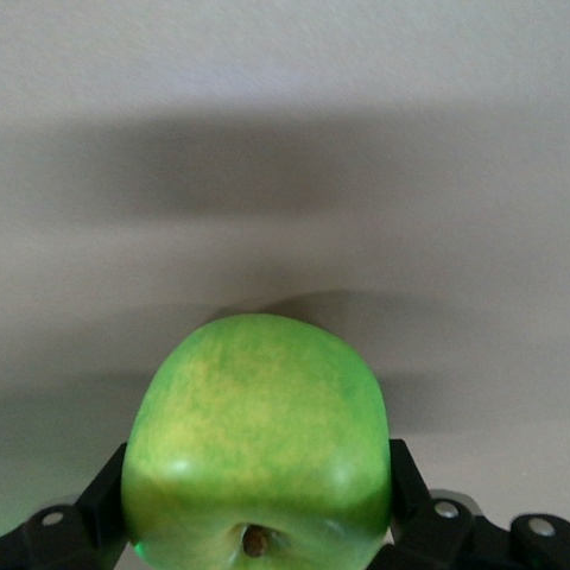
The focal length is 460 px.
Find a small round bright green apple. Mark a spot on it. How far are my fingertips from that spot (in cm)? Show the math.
Where the fingertips would meet: pixel (263, 454), depth ≈ 16.4 cm
Small round bright green apple: pixel (258, 468), depth ≈ 10.4 cm
Ahead = object depth - fingertip depth = 10.4 - 16.4 = -6.0 cm
Right of the fingertips ≈ 0.3 cm
Down from the fingertips ≈ -1.8 cm
Distance = √(ahead² + right² + down²) = √((-6.0)² + 0.3² + (-1.8)²) = 6.3 cm
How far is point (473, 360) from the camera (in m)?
0.170
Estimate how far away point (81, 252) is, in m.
0.153
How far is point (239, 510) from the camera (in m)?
0.106
